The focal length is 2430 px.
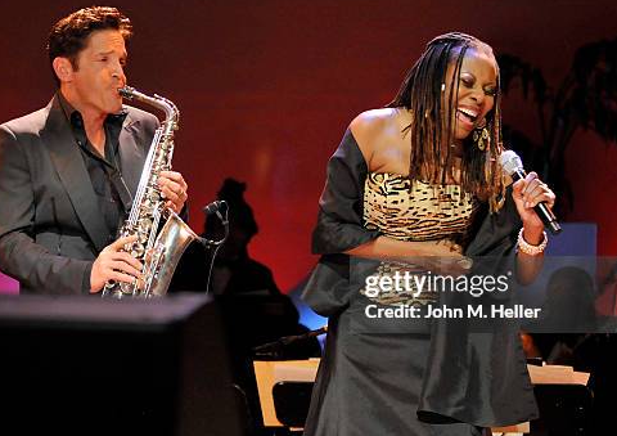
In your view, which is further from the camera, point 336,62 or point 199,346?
point 336,62

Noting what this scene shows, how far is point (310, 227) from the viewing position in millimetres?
14893

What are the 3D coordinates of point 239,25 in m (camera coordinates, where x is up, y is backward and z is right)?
(1.17, -14.73, -0.42)

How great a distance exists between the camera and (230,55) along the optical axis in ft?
48.4

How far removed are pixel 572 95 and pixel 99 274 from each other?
26.2ft

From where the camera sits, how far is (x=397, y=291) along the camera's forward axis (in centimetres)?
641

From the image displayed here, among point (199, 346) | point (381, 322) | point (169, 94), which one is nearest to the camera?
point (199, 346)

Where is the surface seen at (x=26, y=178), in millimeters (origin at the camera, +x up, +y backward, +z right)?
(106, -6467, -752)

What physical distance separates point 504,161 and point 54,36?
1.33m

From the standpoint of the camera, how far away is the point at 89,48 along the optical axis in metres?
6.71

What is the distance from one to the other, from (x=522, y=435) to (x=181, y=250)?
4.40 m

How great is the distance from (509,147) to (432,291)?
7133mm

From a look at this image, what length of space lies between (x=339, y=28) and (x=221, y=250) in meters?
1.94

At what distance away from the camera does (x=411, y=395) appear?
634cm

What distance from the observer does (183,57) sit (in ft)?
48.1

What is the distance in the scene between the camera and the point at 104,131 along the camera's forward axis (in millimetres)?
6887

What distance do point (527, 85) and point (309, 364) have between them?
4.99 metres

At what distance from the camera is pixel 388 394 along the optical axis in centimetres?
637

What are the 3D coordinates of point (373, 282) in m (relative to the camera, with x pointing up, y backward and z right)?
(-0.17, -6.46, 0.17)

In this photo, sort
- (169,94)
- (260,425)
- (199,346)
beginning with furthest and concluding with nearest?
(169,94) → (260,425) → (199,346)

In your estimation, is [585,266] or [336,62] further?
[336,62]

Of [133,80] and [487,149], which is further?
[133,80]

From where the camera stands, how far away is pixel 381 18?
14.7 meters
